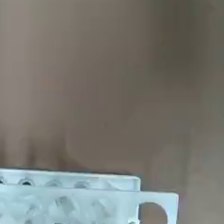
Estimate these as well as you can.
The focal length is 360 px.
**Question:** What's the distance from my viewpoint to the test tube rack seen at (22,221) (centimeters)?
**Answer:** 25.3 cm.

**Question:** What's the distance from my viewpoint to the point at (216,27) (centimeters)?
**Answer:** 40.1 cm.

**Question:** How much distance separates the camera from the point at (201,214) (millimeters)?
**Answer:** 393 mm.

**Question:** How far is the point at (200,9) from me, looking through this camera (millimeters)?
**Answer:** 398 mm.

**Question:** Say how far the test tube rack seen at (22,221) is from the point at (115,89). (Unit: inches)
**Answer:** 6.8 in.

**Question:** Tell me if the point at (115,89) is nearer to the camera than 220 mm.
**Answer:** No.

